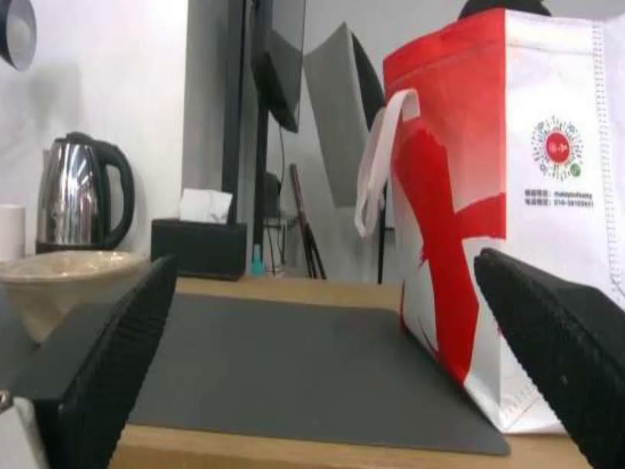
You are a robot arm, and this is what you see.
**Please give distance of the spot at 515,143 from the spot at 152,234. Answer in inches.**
28.9 inches

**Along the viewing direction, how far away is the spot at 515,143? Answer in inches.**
13.4 inches

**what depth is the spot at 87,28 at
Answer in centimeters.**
92.7 centimeters

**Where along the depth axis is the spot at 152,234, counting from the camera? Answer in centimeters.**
82.6 centimeters

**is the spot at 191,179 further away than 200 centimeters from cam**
no

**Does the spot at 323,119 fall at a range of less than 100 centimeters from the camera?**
no

